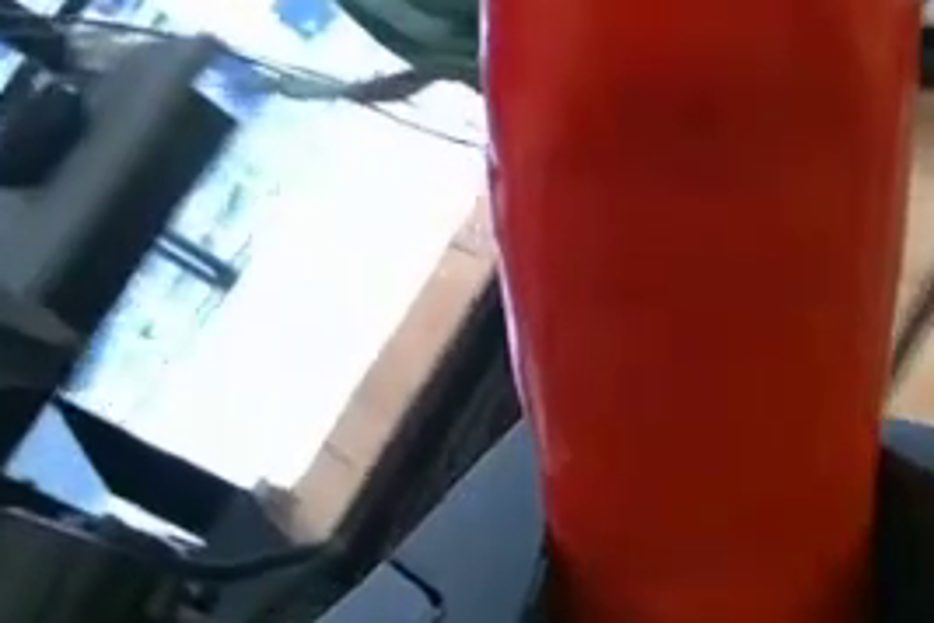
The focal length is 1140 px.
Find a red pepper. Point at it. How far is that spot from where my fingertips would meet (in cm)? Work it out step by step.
Where the fingertips would meet: at (692, 464), depth ≈ 10.9 cm
Red pepper: at (683, 162), depth ≈ 7.1 cm
Forward = object depth - fingertip depth = 7.1 - 10.9 = -3.8 cm
Right of the fingertips ≈ -0.4 cm
Down from the fingertips ≈ -2.5 cm
Total distance = √(forward² + right² + down²) = √((-3.8)² + (-0.4)² + (-2.5)²) = 4.6 cm
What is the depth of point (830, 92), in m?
0.070
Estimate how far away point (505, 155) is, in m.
0.076
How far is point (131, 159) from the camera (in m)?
0.804
